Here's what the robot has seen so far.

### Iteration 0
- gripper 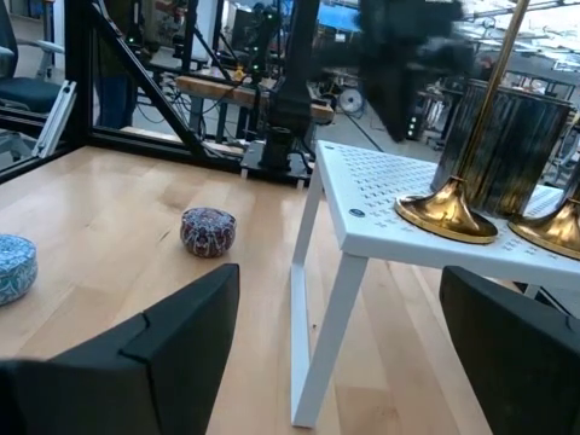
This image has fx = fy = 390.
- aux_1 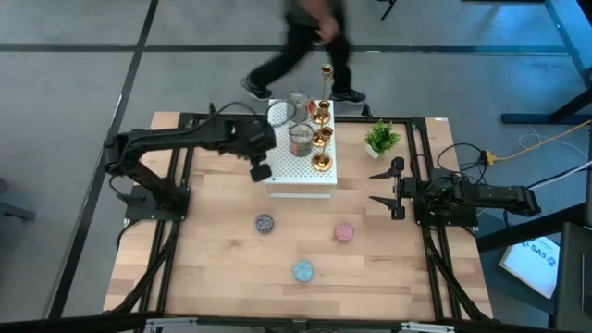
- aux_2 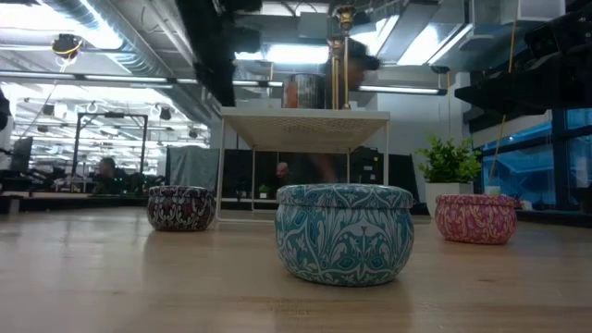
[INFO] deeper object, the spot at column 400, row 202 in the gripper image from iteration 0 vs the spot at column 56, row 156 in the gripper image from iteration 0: the spot at column 56, row 156 in the gripper image from iteration 0
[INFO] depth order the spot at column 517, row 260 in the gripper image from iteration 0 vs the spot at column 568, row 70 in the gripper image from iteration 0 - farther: the spot at column 568, row 70 in the gripper image from iteration 0

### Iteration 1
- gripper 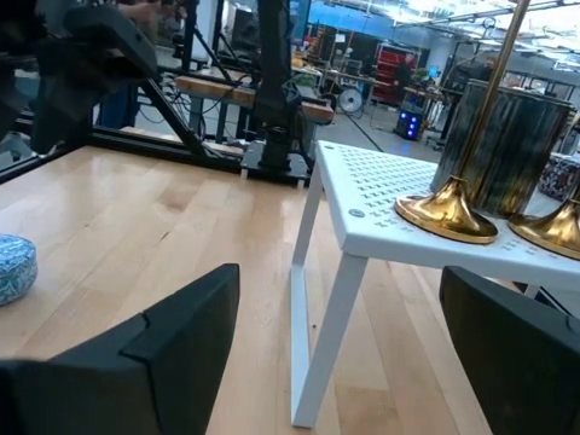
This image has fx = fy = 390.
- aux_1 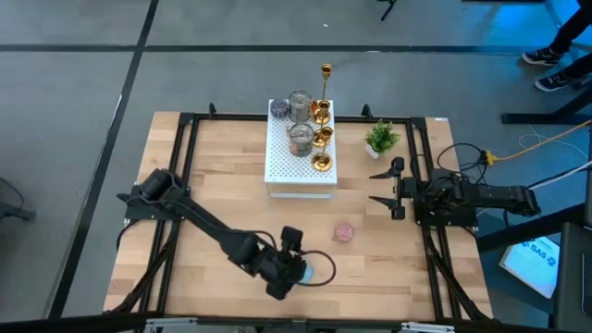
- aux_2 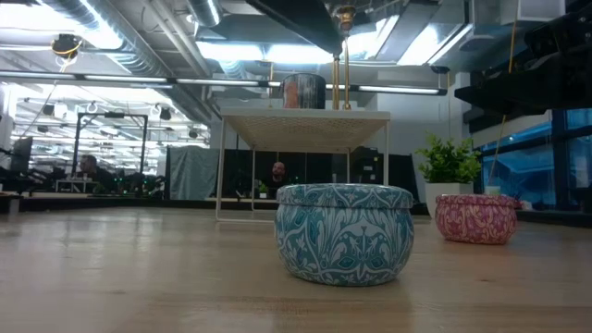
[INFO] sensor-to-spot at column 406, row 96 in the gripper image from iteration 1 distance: 3.727 m
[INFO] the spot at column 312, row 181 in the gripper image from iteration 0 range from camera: 0.430 m
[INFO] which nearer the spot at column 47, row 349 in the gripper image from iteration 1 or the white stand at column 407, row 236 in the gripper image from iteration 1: the white stand at column 407, row 236 in the gripper image from iteration 1
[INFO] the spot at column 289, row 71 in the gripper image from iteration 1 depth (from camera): 0.653 m
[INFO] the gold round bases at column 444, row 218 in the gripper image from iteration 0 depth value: 0.229 m
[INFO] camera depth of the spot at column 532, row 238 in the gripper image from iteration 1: 0.245 m
